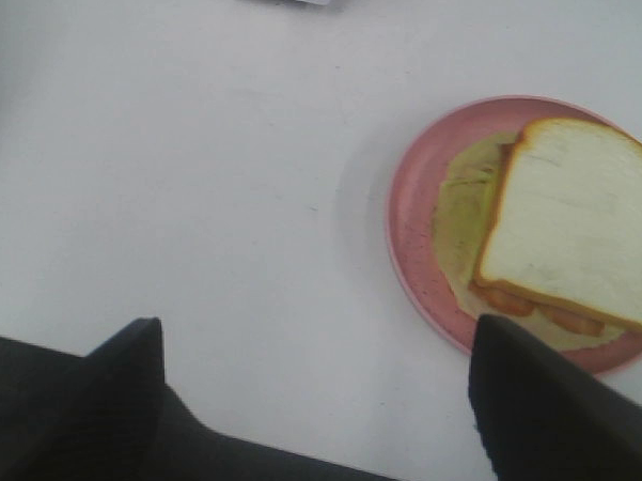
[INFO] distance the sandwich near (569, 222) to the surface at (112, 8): 41.2 centimeters
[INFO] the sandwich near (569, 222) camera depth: 34.7 centimeters
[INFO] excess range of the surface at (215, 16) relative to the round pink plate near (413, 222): 6.7 centimeters
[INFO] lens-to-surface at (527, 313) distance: 35.4 centimeters
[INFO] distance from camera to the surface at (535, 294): 33.7 centimeters
